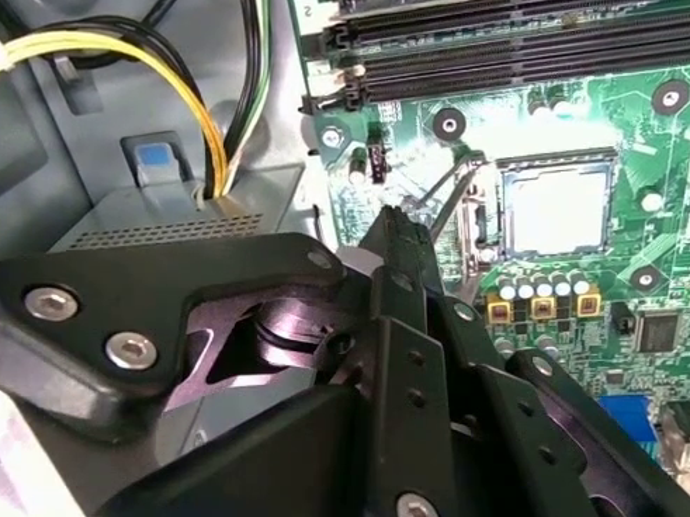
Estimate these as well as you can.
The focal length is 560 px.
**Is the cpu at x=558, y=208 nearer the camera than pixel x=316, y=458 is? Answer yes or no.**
No

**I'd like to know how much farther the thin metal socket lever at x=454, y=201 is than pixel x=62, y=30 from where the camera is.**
0.070 metres

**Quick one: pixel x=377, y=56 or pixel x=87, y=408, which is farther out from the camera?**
Pixel x=377, y=56

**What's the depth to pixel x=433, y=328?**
0.122 metres

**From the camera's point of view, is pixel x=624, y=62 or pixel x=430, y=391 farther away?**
Pixel x=624, y=62

